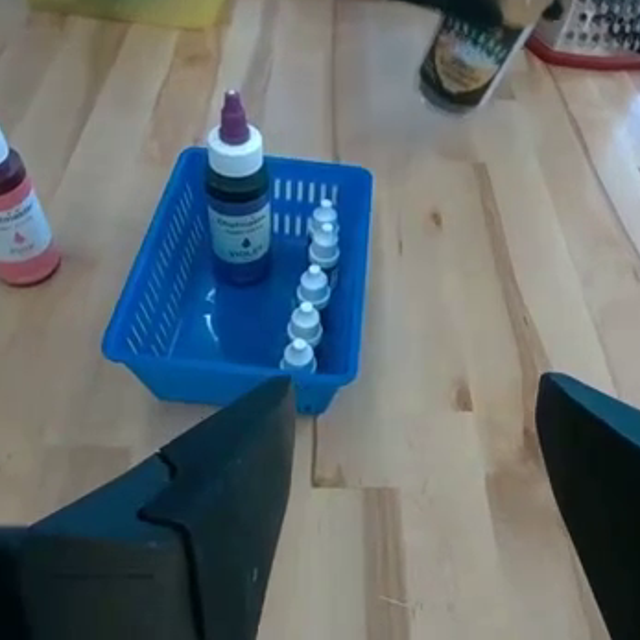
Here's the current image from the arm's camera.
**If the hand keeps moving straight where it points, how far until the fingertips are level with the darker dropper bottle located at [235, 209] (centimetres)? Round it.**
It's 22 cm.

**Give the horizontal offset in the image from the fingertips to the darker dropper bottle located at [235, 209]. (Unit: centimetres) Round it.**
8 cm left.

